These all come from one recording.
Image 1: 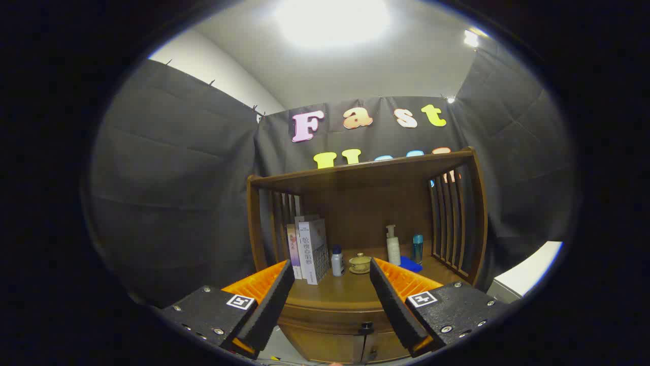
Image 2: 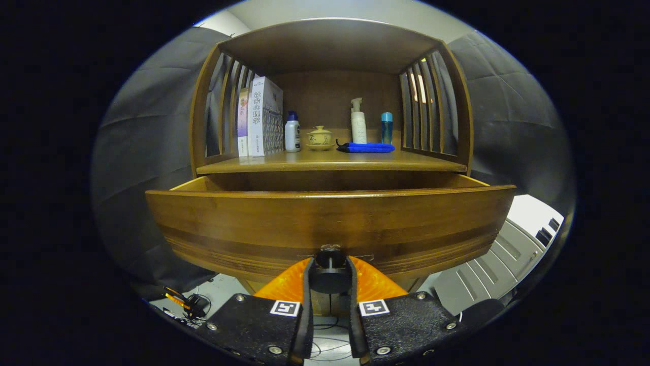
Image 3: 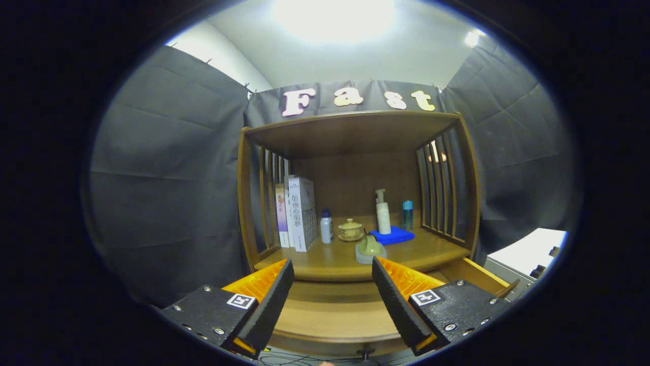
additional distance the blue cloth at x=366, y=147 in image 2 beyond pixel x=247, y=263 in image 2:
9.8 inches
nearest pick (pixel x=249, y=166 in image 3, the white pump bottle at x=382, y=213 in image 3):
pixel x=249, y=166 in image 3
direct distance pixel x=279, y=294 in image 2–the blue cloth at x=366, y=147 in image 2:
16.0 inches
